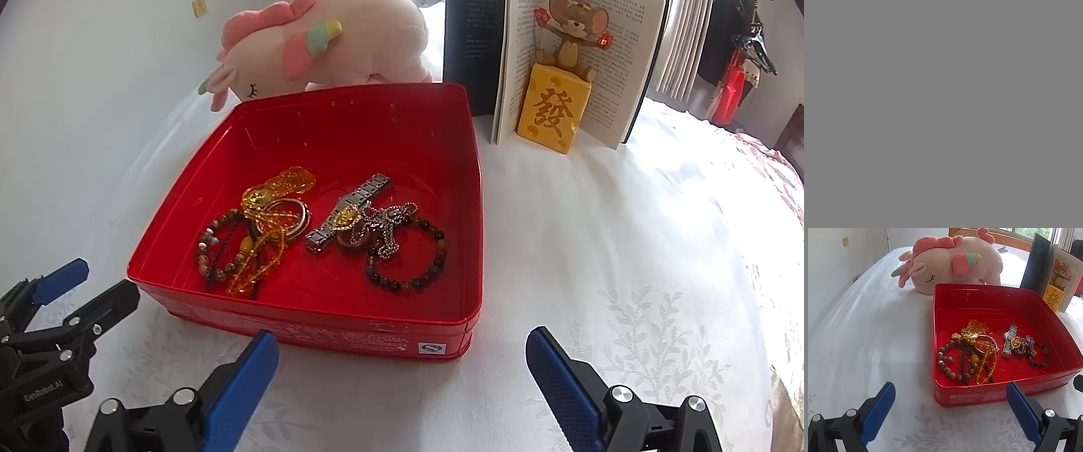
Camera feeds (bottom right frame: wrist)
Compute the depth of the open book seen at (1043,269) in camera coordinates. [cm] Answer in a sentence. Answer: The open book seen at (1043,269) sits 27.9 cm from the camera.
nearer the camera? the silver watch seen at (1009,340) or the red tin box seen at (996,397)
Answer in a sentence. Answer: Of the red tin box seen at (996,397) and the silver watch seen at (1009,340), the one nearer the lens is the red tin box.
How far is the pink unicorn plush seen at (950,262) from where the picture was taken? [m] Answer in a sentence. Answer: Relative to the camera, the pink unicorn plush seen at (950,262) sits at a depth of 0.307 m.
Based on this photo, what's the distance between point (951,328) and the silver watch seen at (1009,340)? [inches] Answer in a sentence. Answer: As the crow flies, point (951,328) to the silver watch seen at (1009,340) is 4.6 in.
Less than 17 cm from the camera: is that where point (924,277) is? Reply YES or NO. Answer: NO
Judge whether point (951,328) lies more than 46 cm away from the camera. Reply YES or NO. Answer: NO
